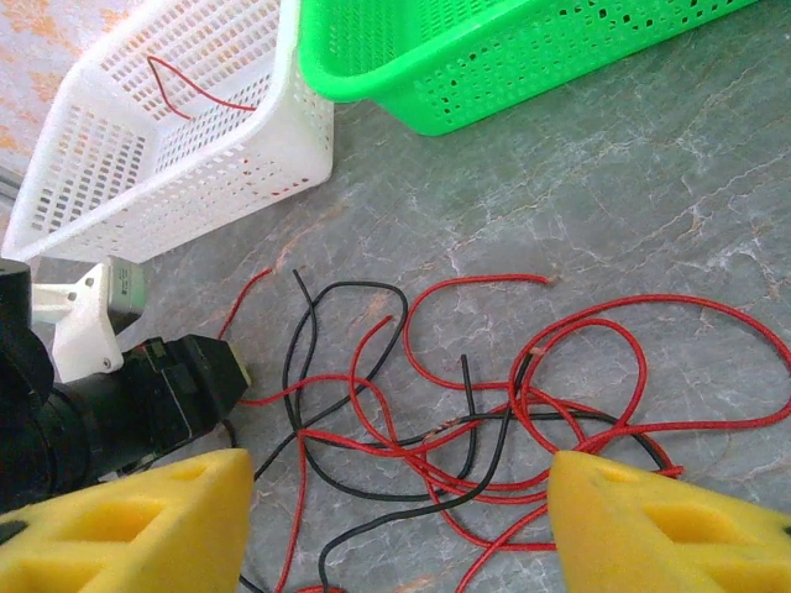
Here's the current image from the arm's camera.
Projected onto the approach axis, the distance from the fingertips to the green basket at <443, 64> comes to 21.7 centimeters.
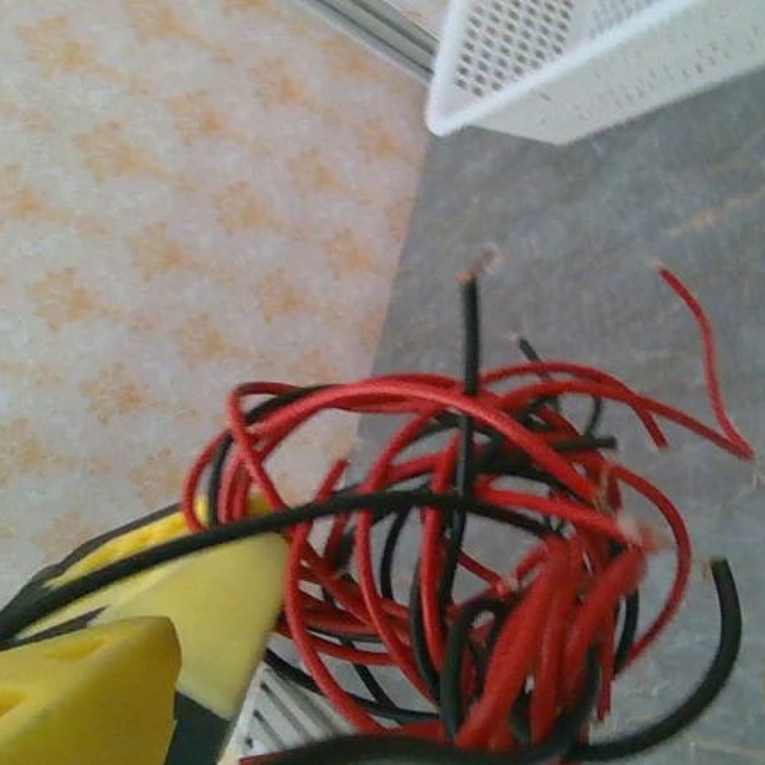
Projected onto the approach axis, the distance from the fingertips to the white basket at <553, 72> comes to 34.7 centimeters.
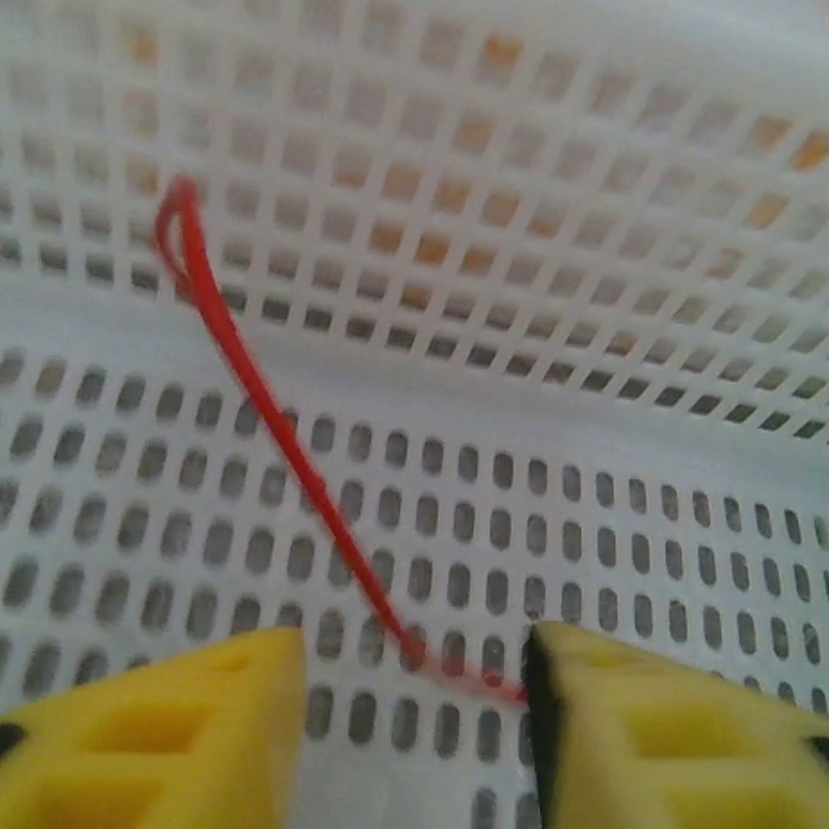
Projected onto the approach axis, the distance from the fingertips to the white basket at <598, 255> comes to 8.6 centimeters.
